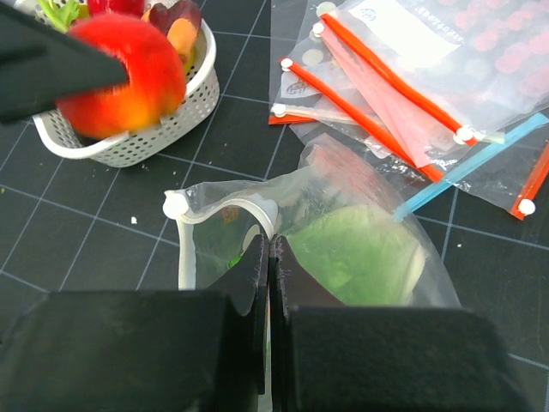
The spot at pixel (320, 112) is less than 74 cm from camera, true?
yes

Can you tell how far the spot at pixel (250, 22) is from the camera (centimetres)? Round it. Leave out the unit.
50

The spot at pixel (92, 206) or the spot at pixel (57, 64): which one is nearer the camera?
spot at pixel (57, 64)

Find the distance between the spot at pixel (167, 162) and the camera. I need it in centimetres. Round it. Leave out the unit.
45

Tell me how far it is between the spot at pixel (92, 206) and the spot at pixel (531, 15). I need it in centimetres. Round it. Leave out the unit.
60

Is the spot at pixel (156, 212) less than 20 cm out from the lens?
no

I want to know how far the spot at pixel (531, 15) is from the camera. I need it in centimetres. Round it. Leave out the unit.
39

